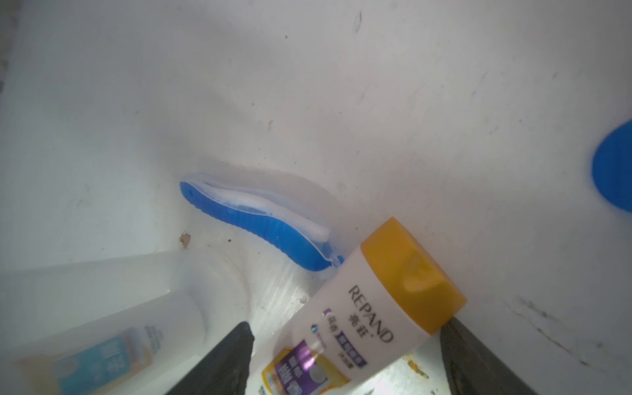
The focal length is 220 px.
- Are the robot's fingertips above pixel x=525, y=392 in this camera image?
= yes
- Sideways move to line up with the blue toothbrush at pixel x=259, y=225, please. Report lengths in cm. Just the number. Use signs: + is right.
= -3.9
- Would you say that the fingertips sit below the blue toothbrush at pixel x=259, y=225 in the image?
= yes
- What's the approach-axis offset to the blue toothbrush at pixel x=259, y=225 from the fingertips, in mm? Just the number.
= 34
